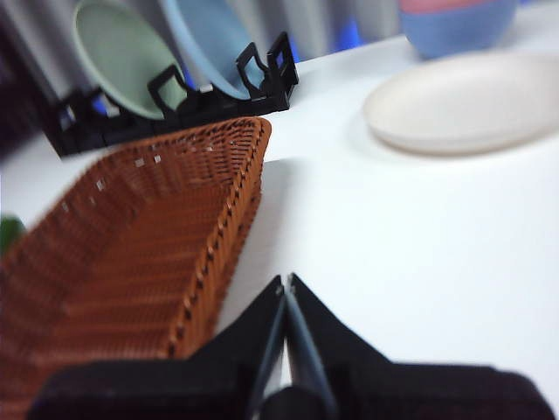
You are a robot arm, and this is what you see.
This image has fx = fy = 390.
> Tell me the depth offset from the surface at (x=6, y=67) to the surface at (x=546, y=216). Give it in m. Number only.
-0.530
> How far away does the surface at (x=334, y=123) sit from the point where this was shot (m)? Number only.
0.479
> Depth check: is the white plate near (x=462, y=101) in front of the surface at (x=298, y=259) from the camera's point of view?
no
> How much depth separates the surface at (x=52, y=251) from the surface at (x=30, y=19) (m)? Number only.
0.407
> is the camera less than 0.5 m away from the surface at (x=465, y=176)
yes
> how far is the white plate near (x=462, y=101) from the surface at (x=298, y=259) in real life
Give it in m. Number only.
0.263
